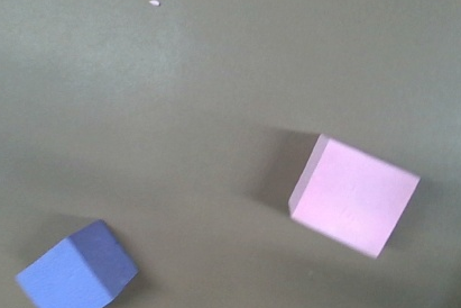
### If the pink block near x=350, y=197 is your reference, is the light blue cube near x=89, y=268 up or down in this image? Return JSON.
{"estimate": "down"}

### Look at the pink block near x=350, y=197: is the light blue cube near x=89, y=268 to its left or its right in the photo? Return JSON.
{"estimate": "left"}

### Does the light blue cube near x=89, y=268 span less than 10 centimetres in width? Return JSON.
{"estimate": true}

